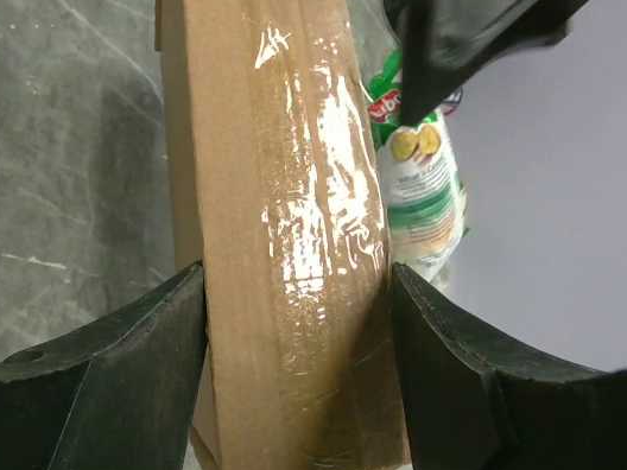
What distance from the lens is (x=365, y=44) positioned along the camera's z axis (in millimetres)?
616

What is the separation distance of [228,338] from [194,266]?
0.023 metres

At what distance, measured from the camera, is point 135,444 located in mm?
90

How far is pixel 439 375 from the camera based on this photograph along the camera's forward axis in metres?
0.093

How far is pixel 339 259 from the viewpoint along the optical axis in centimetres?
14.1

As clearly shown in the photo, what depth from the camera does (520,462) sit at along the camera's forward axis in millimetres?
62

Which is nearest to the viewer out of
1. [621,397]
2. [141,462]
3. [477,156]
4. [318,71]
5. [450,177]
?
[621,397]

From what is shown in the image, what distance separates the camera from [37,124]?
1.017 feet

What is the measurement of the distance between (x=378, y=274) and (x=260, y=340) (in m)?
0.041

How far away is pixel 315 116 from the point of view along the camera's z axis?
5.86 inches

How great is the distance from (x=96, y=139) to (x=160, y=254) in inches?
3.82

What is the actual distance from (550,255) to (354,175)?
1.776 feet

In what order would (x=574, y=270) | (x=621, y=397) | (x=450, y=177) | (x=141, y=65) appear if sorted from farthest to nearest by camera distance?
1. (x=574, y=270)
2. (x=450, y=177)
3. (x=141, y=65)
4. (x=621, y=397)

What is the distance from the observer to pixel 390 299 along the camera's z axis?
14.6cm

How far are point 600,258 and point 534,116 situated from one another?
0.735ft

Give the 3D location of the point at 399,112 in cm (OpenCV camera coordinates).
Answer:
(5.1, -7.3, 27.6)

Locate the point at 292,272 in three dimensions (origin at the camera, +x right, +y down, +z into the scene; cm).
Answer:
(-0.6, 1.1, 13.7)

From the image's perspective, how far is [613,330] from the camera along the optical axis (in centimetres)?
53.1

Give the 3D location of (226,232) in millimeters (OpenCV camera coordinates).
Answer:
(-25, -1, 134)

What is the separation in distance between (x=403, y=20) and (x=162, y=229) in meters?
0.232

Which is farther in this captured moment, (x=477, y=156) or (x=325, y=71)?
(x=477, y=156)

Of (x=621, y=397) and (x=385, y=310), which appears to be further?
(x=385, y=310)

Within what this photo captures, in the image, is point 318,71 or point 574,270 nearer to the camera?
point 318,71
